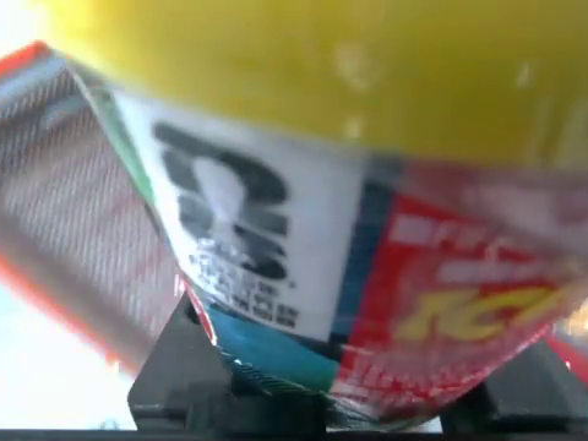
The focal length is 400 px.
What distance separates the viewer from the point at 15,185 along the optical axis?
0.491 metres

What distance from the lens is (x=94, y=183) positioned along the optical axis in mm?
506

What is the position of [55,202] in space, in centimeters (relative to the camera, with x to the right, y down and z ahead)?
(-28.8, -2.2, 49.2)

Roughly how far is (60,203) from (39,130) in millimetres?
95

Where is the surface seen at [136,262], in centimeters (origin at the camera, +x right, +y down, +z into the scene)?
(-17.6, 4.7, 45.5)

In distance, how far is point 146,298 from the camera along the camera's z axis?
436mm

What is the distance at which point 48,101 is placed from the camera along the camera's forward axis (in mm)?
492

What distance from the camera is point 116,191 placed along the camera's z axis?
0.501 meters

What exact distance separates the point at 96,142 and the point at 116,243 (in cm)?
15.8

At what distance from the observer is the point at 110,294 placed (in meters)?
0.438

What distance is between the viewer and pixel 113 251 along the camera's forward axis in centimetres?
46.1

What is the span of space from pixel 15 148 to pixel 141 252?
0.203 m

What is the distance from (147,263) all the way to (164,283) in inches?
1.27

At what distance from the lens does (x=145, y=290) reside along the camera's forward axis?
0.439m

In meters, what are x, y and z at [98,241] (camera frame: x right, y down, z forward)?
(-0.224, 0.025, 0.467)

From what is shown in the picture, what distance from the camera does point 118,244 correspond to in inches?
18.35
